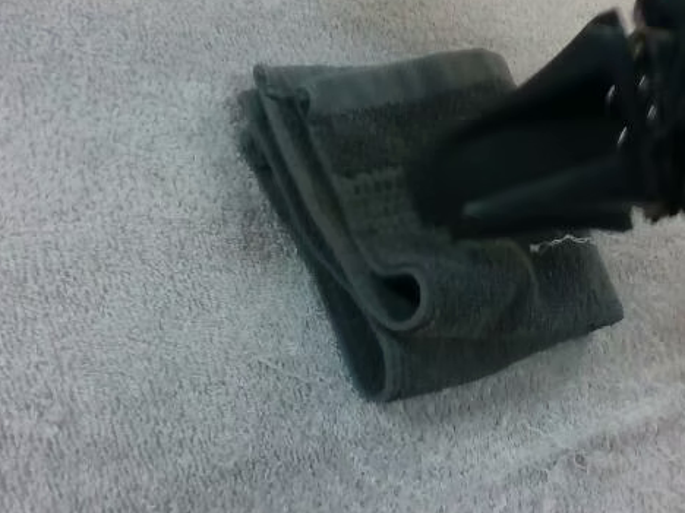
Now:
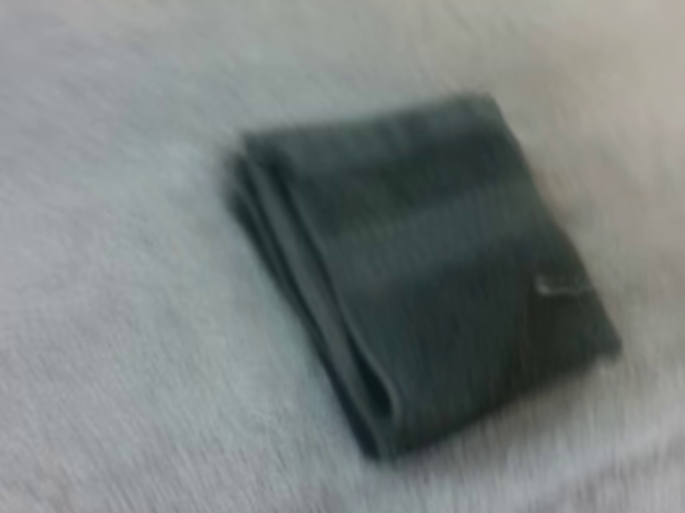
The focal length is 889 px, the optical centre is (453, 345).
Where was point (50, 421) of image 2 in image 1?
[56, 347]
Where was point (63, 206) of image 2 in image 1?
[76, 134]
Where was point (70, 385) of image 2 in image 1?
[77, 313]
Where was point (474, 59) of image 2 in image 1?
[491, 19]
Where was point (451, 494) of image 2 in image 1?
[445, 451]
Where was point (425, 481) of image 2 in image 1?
[420, 436]
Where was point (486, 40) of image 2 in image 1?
[504, 1]
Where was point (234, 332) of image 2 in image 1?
[242, 273]
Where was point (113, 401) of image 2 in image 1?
[119, 332]
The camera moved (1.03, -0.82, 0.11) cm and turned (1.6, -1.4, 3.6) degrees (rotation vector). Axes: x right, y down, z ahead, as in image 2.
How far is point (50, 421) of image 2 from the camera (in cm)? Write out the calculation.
In image 1: (56, 347)
Lens distortion: small
With the camera's turn undone = (56, 347) rotated by (-1.6, 1.4, -3.6) degrees = (83, 396)
Shift in x = 83 − 50 = 33 px
Pixels from centre = 83 − 453 = -370 px
Depth = (focal length × move right − pixels from centre × move ahead) / shift = (889 × 1.03 − (-370) × 0.11) / 33 = (915.67 − (-40.7)) / 33 = 956.37 / 33 = 29.0 cm
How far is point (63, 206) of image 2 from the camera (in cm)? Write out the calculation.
In image 1: (76, 134)
Lens distortion: small
With the camera's turn undone = (76, 134) rotated by (-1.6, 1.4, -3.6) degrees = (92, 185)
Shift in x = 92 − 63 = 29 px
Pixels from centre = 92 − 453 = -361 px
Depth = (focal length × move right − pixels from centre × move ahead) / shift = (889 × 1.03 − (-361) × 0.11) / 29 = (915.67 − (-39.71)) / 29 = 955.38 / 29 = 32.9 cm
